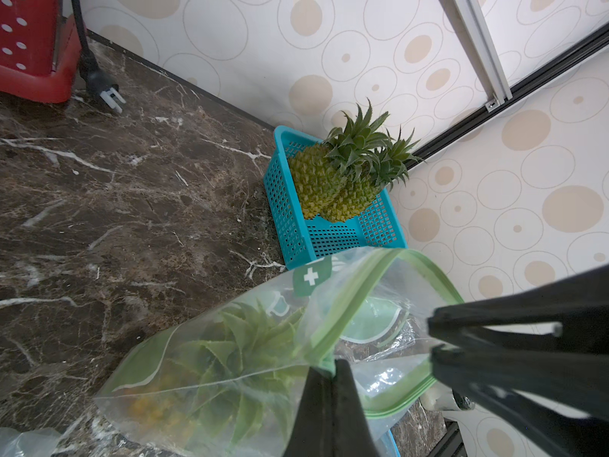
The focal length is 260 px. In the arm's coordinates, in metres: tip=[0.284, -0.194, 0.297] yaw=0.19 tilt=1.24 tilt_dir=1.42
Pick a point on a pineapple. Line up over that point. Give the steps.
Pineapple: at (322, 167)
Where the gripper would land: (131, 407)
Offset right in the image ≈ 0.125 m
Offset up in the image ≈ 0.321 m
Image right, in the arm's axes = (cos(yaw), sin(yaw)) = (cos(0.19), sin(0.19)) = (0.982, 0.189)
Image up, in the arm's axes = (-sin(yaw), cos(yaw)) = (-0.189, 0.982)
Move = offset right × image right + offset up × image up = 0.125 × (0.982, 0.189) + 0.321 × (-0.189, 0.982) = (0.062, 0.339) m
New position = tip + move = (0.284, -0.194) + (0.062, 0.339) = (0.346, 0.145) m
Length of the move = √(0.062² + 0.339²) = 0.345 m
Lined up before moving (within 0.02 m)? 0.345 ≥ 0.02, so no
